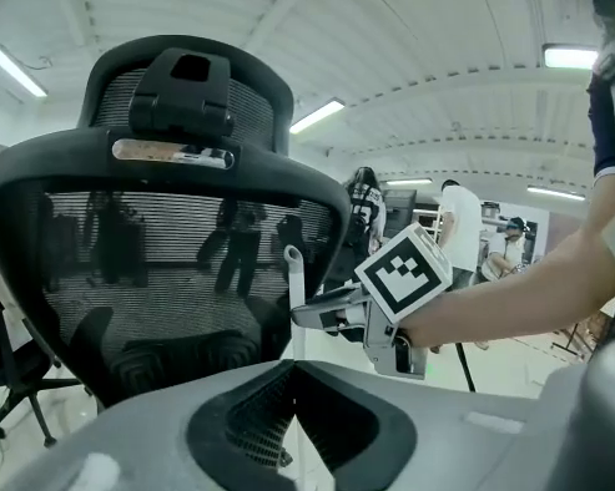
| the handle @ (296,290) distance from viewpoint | 27.4 centimeters |
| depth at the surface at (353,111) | 265.6 centimeters |
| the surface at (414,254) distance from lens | 16.9 centimeters |
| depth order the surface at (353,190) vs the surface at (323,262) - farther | the surface at (353,190) |
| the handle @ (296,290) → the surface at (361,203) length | 140.3 centimeters |
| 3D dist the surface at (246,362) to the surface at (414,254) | 33.9 centimeters |
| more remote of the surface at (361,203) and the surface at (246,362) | the surface at (361,203) |
